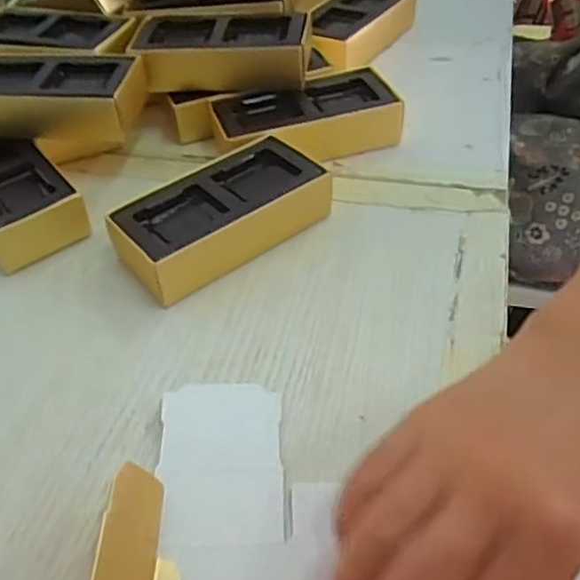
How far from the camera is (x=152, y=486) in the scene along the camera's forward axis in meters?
0.264

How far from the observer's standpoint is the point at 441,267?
0.360m

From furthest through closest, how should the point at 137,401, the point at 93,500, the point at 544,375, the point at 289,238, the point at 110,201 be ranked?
the point at 110,201 → the point at 289,238 → the point at 137,401 → the point at 93,500 → the point at 544,375

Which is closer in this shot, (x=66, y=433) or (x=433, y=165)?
(x=66, y=433)

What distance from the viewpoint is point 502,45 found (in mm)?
532

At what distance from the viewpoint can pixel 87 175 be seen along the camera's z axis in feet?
1.434

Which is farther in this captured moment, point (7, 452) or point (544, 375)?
point (7, 452)

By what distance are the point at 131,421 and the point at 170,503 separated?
4.7 centimetres

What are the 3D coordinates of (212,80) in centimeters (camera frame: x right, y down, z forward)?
(-5.0, -13.6, 43.1)

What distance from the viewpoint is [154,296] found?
354 millimetres

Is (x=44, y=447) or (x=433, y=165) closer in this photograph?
(x=44, y=447)

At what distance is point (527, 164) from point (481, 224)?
0.365 meters

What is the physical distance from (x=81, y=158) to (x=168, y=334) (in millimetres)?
175

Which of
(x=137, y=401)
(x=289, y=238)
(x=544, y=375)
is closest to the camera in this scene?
(x=544, y=375)

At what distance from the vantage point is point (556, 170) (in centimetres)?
69.8

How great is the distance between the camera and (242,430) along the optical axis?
294 millimetres

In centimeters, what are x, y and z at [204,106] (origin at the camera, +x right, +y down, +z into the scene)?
(-5.6, -12.1, 43.8)

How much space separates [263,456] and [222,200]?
145mm

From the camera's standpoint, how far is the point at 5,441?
30.1 cm

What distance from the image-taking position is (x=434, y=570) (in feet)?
0.682

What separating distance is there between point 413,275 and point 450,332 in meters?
0.041

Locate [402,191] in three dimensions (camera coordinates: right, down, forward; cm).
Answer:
(6.7, -5.9, 40.8)

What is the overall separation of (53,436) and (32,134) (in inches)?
7.78
